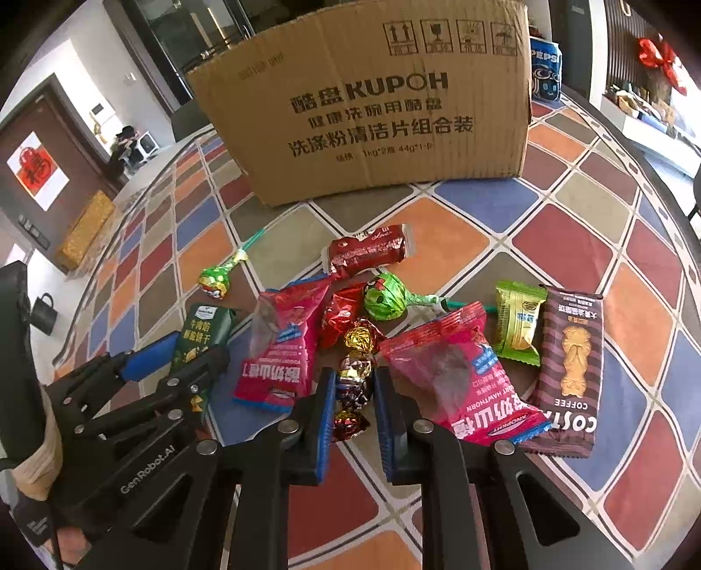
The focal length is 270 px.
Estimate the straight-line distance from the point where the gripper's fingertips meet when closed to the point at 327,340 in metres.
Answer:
0.03

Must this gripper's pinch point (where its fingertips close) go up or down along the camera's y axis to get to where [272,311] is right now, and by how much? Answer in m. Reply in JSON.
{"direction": "up", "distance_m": 0.031}

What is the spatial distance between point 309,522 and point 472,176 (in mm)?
254

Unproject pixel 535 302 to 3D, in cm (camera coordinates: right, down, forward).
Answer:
(9.5, 0.0, 11.9)

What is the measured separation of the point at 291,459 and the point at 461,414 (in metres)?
0.06

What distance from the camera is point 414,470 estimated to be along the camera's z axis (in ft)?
0.20

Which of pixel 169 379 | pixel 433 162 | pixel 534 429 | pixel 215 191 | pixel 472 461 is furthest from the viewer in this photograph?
pixel 215 191

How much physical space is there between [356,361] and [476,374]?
0.05m

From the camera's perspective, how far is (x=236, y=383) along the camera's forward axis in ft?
0.51

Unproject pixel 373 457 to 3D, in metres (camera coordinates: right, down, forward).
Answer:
(0.009, 0.076, 0.117)

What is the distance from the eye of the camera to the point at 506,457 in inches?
2.26

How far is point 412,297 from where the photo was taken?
5.50 inches

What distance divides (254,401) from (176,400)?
47 millimetres

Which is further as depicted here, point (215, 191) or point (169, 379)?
point (215, 191)

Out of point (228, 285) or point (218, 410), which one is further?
point (228, 285)

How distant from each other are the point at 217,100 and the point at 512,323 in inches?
8.98

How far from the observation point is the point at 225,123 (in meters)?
0.15

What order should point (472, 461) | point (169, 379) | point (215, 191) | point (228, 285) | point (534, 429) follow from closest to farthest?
point (472, 461) < point (534, 429) < point (169, 379) < point (228, 285) < point (215, 191)

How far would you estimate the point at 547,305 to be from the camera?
0.387 ft

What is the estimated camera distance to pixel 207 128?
0.60 m

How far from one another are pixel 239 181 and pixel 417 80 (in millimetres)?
255

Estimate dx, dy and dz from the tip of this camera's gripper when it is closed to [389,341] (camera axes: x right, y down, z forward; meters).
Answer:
(0.016, -0.017, 0.001)

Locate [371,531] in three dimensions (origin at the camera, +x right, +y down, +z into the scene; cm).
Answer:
(0.8, 10.9, 9.4)

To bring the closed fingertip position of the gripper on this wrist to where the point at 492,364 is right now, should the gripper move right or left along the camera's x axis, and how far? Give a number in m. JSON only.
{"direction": "right", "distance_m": 0.056}

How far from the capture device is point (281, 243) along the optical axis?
209 millimetres

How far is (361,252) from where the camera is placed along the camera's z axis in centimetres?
15.9

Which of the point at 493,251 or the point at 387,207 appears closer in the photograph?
the point at 493,251
